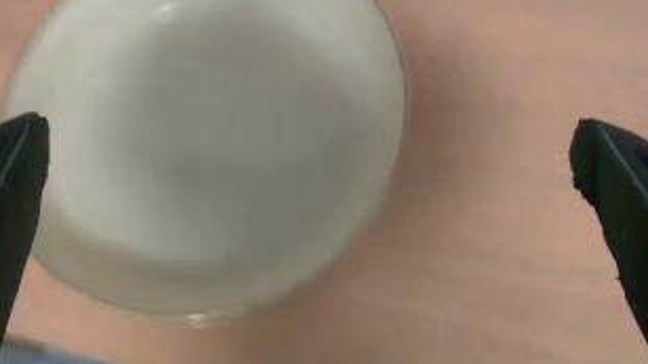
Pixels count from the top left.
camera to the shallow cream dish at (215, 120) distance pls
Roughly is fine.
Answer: roughly 26 centimeters
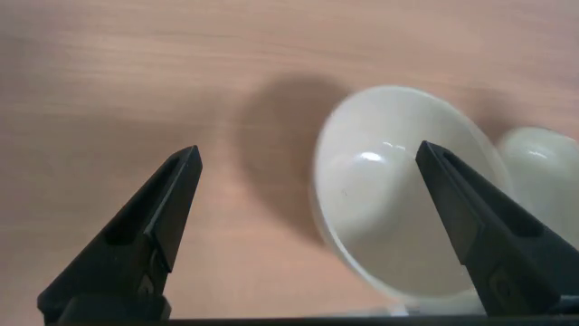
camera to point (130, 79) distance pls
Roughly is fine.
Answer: roughly 20 centimeters
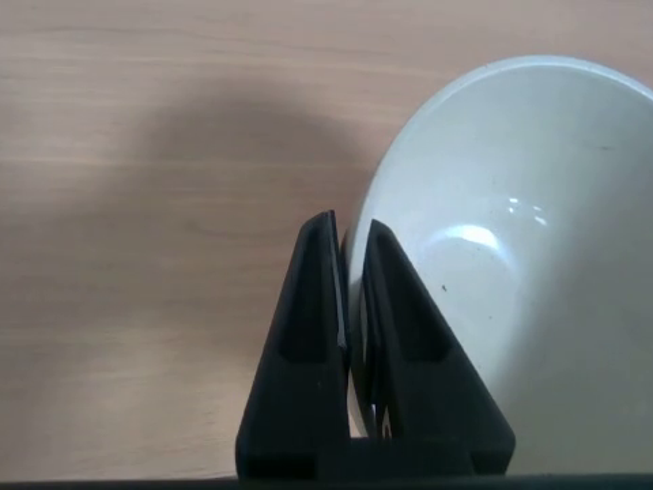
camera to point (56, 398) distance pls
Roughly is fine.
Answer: roughly 15 centimeters
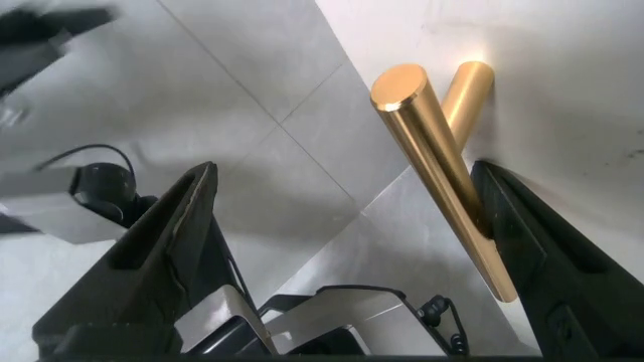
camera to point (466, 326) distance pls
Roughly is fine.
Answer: roughly 67 centimeters
